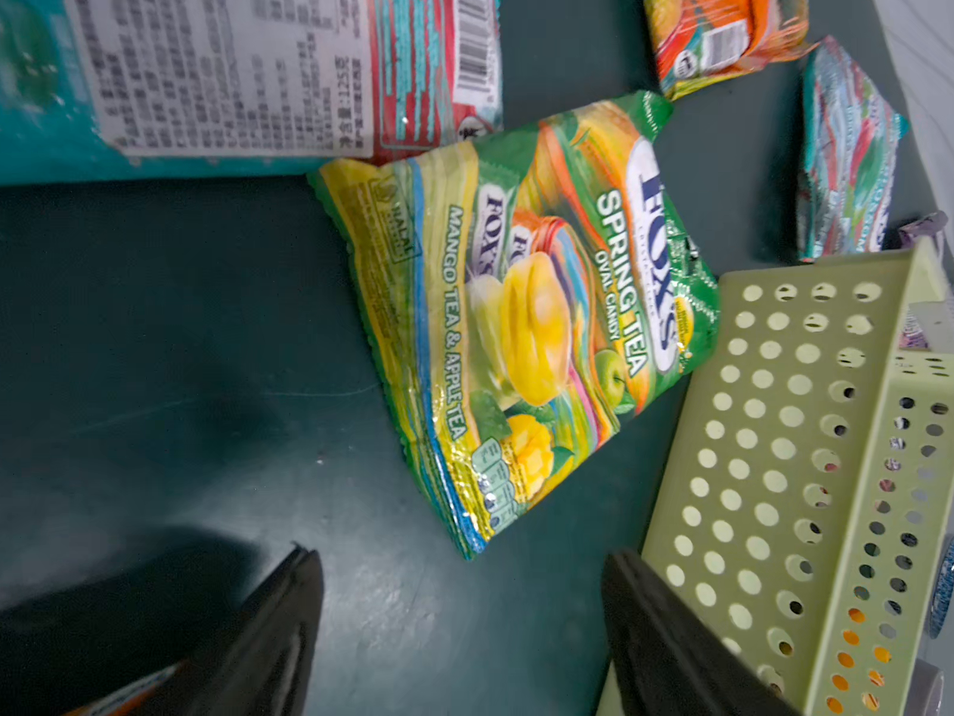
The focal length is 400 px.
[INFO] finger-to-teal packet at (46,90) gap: 0.124 m
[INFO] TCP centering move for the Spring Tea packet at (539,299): 0.026 m right and 0.038 m up
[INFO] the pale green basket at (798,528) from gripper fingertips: 0.162 m
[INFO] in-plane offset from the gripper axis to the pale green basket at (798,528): 0.142 m right and 0.053 m down
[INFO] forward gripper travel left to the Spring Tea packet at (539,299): 0.070 m
